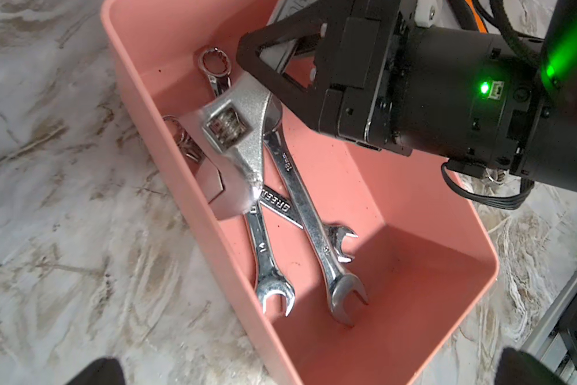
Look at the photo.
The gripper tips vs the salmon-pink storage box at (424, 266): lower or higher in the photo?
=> The gripper tips are lower in the photo.
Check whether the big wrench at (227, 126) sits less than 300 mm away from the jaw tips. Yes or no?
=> Yes.
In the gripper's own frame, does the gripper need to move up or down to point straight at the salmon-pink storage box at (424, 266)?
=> Move the gripper down.
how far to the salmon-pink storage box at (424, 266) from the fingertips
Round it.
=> I'd put it at 22 cm.
